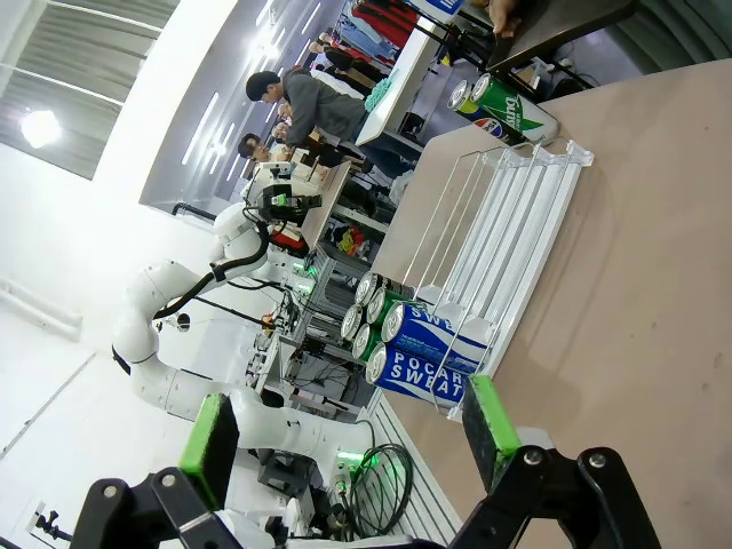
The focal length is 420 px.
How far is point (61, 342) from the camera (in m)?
3.718
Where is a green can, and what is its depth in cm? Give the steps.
Pixel: (367, 340)
Edges: (358, 360), (374, 327)
Size in pixels = √((374 - 358)² + (360 - 327)²) = 37 px
Physical size ≈ 4.9 cm
Distance from the camera = focal length × physical size / size in pixels = 420 × 4.9 / 37 = 55.6 cm
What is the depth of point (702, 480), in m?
0.206
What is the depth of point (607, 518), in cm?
8.7
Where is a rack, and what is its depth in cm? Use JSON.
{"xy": [484, 294], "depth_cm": 57.7}
